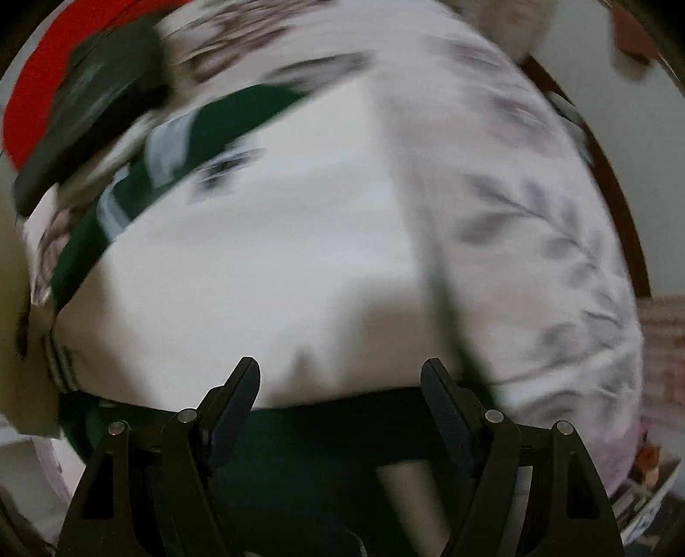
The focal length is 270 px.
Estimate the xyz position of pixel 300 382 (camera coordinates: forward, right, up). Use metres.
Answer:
(0.188, -0.032, -0.078)

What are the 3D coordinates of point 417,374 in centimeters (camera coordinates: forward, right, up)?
(18.2, 5.6, -7.0)

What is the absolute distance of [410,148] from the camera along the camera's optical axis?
215 mm

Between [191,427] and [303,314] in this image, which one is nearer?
[191,427]

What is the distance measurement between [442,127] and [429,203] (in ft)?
0.32

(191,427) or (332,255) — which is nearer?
(191,427)

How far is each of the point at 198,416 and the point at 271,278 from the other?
139mm

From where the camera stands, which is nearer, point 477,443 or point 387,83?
point 477,443

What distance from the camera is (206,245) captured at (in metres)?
0.21

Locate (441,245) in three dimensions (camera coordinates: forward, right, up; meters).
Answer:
(0.195, 0.076, 0.026)

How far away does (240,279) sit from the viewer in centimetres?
20.3

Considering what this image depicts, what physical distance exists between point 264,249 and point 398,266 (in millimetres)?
104

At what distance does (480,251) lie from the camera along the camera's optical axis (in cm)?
19.1

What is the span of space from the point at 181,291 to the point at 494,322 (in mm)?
263

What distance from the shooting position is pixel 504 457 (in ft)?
0.16

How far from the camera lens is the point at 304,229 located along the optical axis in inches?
8.10

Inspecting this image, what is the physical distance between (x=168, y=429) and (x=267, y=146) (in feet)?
0.76

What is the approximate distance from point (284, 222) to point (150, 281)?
0.15 m

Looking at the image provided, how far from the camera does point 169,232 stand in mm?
215

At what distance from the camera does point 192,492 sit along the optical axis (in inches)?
1.53

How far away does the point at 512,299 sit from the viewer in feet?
0.60
